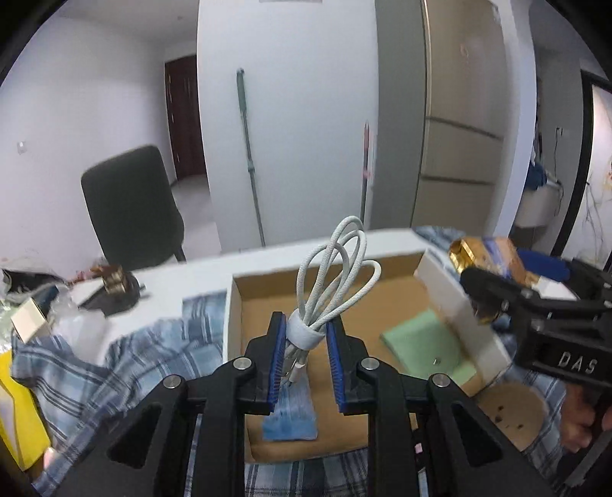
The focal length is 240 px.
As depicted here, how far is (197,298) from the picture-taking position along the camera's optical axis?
0.903 ft

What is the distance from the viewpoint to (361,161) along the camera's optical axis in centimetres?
126.1

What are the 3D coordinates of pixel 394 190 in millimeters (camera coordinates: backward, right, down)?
(-1112, 453, -347)

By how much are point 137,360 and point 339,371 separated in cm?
21.1

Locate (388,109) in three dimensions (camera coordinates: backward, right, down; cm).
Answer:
(-96.7, 42.1, -75.5)

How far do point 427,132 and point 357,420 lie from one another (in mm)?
953

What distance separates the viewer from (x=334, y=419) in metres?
0.159

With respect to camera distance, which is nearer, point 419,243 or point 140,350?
point 140,350

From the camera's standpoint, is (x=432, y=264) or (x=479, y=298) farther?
(x=432, y=264)

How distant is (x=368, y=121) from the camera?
1.124m

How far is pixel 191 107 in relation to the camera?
2.809m

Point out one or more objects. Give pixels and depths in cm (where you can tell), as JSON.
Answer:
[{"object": "cable", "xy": [337, 283]}, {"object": "box", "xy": [440, 283], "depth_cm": 25.0}]

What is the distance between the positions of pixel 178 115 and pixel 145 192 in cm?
326.0

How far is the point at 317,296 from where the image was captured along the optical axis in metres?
0.113

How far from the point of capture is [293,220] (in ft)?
4.614

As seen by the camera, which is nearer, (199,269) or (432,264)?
(432,264)

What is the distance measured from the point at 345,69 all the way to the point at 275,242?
1.128 m

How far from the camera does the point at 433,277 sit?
261 millimetres
